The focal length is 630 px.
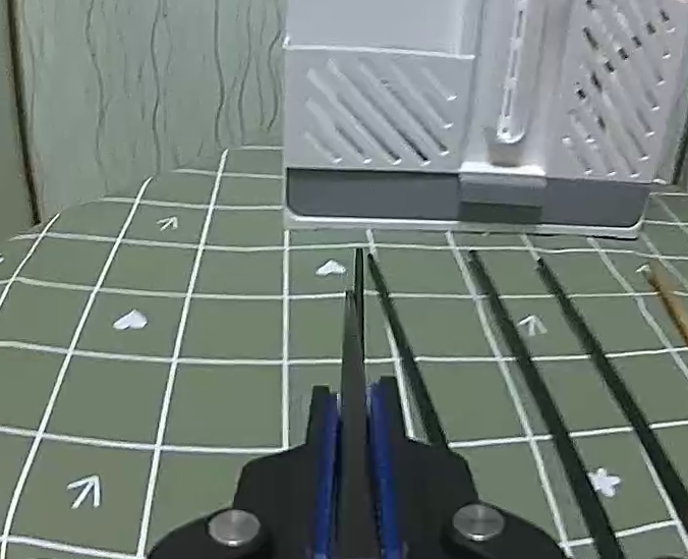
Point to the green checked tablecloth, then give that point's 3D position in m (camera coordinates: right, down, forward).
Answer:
(144, 395), at (-0.082, 0.048, 0.246)

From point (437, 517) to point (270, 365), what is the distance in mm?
194

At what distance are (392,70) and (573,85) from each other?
0.106m

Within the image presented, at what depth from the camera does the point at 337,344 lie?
0.282m

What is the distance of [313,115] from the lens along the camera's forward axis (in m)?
0.334

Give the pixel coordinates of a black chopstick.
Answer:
[353,334]

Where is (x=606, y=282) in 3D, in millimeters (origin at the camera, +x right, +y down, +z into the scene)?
(152, 3, 342)

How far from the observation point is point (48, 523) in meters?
0.187

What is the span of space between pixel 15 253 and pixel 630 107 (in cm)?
37.1

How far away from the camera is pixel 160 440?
0.227 meters

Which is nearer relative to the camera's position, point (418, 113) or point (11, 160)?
point (418, 113)

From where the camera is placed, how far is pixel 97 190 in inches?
33.85

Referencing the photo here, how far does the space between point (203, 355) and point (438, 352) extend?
105 millimetres

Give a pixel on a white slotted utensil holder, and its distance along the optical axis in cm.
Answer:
(479, 89), 33.8 cm

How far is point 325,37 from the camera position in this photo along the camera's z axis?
1.087 ft

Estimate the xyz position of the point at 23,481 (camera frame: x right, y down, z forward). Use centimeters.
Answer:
(-11.7, 7.5, 20.0)

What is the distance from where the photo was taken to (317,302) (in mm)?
309

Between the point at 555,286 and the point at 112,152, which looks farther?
the point at 112,152

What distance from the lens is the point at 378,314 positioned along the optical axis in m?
0.303

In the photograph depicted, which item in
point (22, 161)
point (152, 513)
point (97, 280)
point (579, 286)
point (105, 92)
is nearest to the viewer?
point (152, 513)
